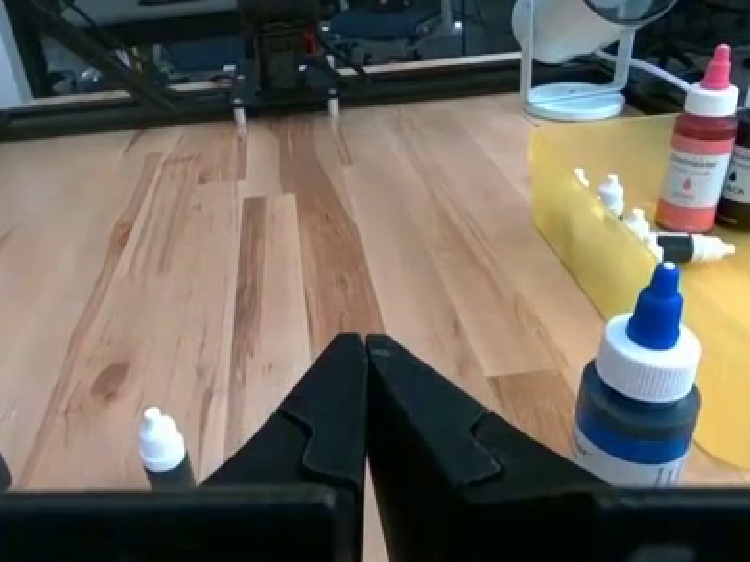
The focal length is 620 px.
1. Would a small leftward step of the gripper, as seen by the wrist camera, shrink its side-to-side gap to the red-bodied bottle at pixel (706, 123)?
no
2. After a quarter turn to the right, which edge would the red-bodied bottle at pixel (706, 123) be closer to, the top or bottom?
bottom
